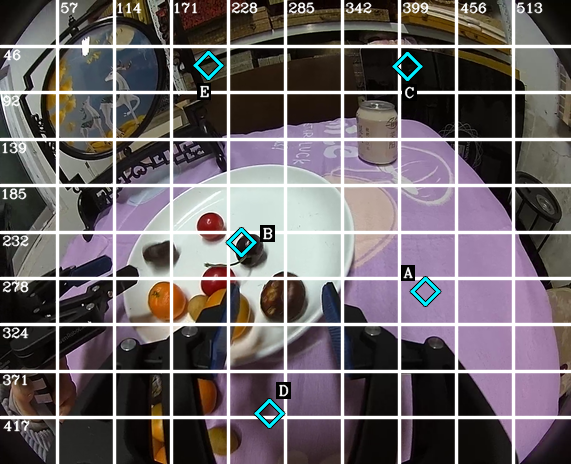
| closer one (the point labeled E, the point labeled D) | the point labeled D |
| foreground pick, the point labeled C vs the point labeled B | the point labeled B |
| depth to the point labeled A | 155 millimetres |
